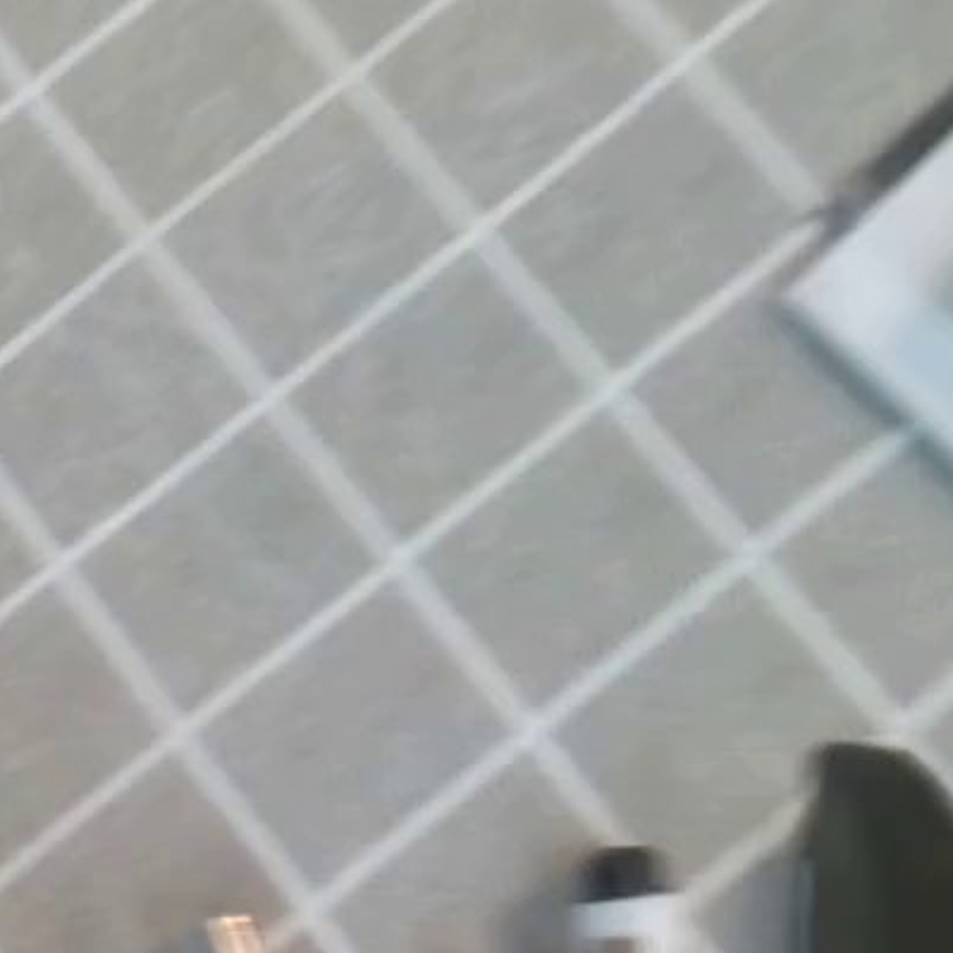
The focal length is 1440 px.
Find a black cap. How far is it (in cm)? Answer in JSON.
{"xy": [626, 870], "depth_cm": 23.2}
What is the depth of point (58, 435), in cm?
26.9
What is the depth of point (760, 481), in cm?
25.2
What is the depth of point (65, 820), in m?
0.256
